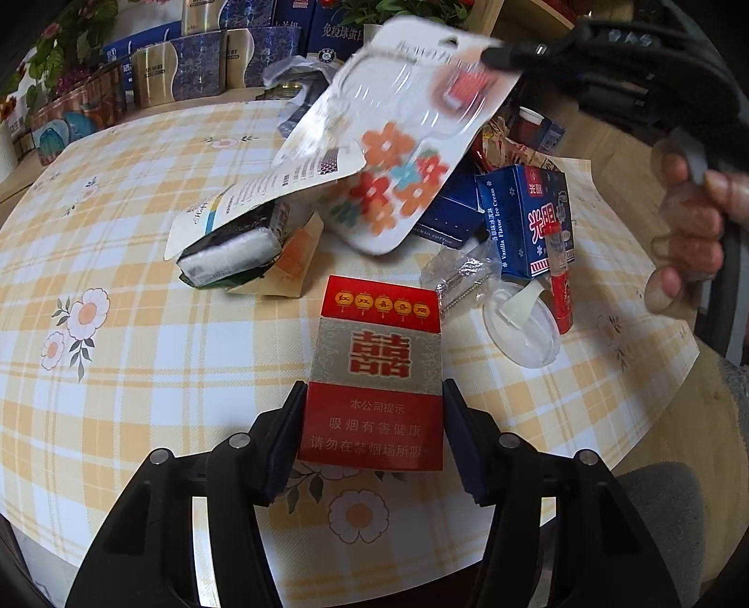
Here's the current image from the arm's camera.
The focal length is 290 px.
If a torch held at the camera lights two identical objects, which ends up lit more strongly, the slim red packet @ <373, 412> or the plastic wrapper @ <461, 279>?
the slim red packet
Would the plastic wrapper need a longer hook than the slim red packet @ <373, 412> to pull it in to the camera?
yes
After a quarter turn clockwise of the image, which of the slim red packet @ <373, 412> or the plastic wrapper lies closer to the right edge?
the plastic wrapper
